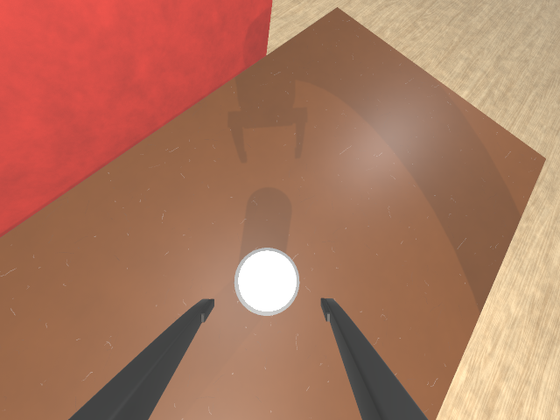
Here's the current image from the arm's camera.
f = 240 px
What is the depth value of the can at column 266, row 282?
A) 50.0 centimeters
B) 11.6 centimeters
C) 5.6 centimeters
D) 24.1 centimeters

D

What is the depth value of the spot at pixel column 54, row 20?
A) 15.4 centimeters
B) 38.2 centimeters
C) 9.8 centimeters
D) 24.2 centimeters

B

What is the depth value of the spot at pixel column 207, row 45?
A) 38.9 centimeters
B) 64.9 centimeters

B

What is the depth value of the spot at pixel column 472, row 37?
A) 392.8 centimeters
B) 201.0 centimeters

B

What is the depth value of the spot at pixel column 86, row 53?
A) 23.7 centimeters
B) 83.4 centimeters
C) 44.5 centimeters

C

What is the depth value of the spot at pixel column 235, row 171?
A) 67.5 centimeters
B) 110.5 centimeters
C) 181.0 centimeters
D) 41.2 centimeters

D

